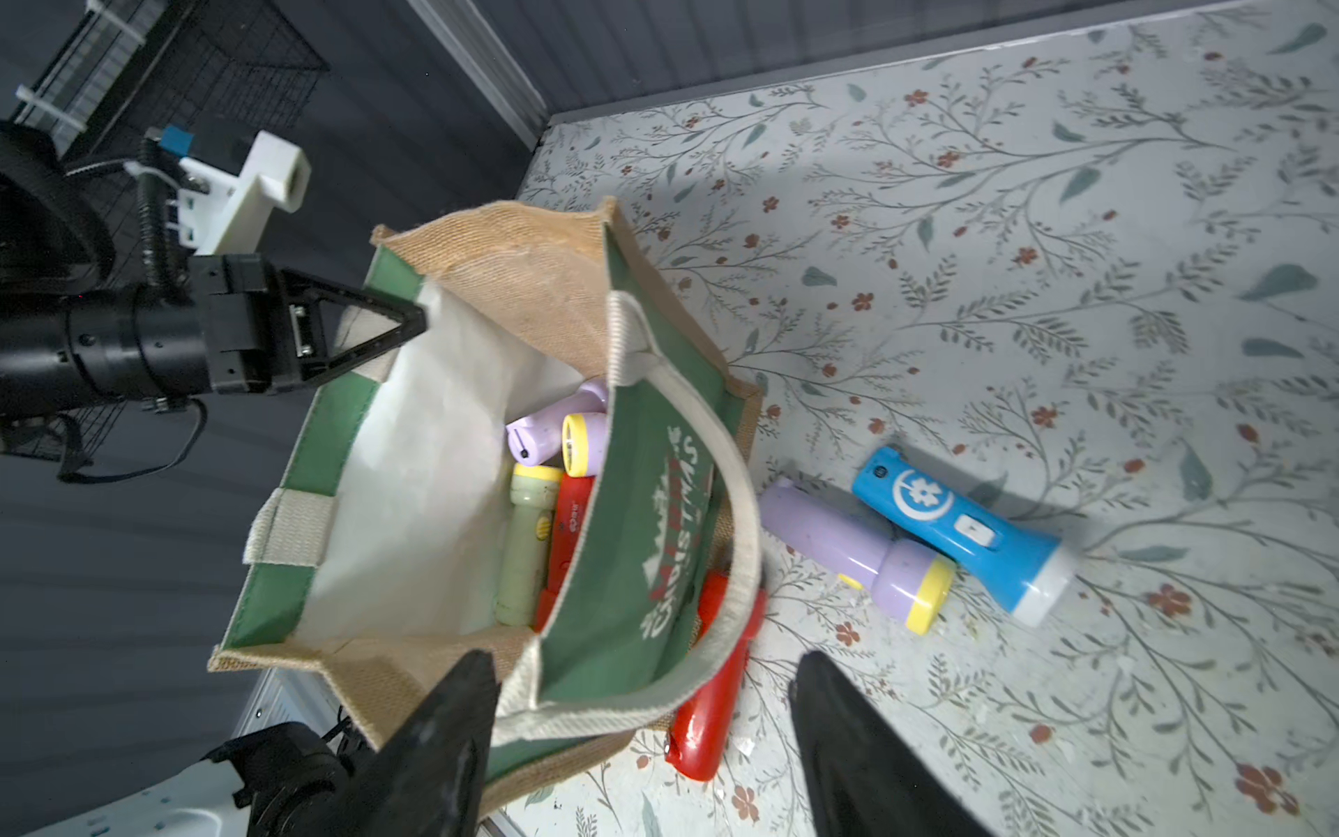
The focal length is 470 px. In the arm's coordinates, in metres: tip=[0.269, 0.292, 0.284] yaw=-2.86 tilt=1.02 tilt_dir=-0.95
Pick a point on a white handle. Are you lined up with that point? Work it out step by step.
White handle: at (748, 536)
Going straight down, the gripper lands at: (846, 669)
Gap right in the image ≈ -0.024 m
Gap up in the image ≈ 0.059 m
Image right, in the arm's axes = (cos(yaw), sin(yaw)) = (cos(-2.86), sin(-2.86)) = (-0.961, -0.278)
Image up, in the arm's axes = (-sin(yaw), cos(yaw)) = (0.278, -0.961)
Move = gap right · image right + gap up · image up = -0.024 · (-0.961, -0.278) + 0.059 · (0.278, -0.961) = (0.039, -0.050) m
Target = tip + move = (0.269, 0.292) + (0.039, -0.050) = (0.308, 0.242) m
Distance to move = √(0.039² + (-0.050)²) = 0.063 m
Lined up (within 0.02 m)? 0.063 ≥ 0.02, so no
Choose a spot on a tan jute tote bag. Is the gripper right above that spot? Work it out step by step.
Tan jute tote bag: at (507, 266)
Going straight down, the gripper lands at: (846, 669)
Gap right in the image ≈ -0.128 m
Gap up in the image ≈ 0.199 m
Image right, in the arm's axes = (cos(yaw), sin(yaw)) = (cos(-2.86), sin(-2.86)) = (-0.961, -0.278)
Image up, in the arm's axes = (-sin(yaw), cos(yaw)) = (0.278, -0.961)
Move = gap right · image right + gap up · image up = -0.128 · (-0.961, -0.278) + 0.199 · (0.278, -0.961) = (0.178, -0.156) m
Target = tip + move = (0.269, 0.292) + (0.178, -0.156) = (0.447, 0.136) m
Distance to move = √(0.178² + (-0.156)²) = 0.237 m
Lined up (within 0.02 m)? 0.237 ≥ 0.02, so no
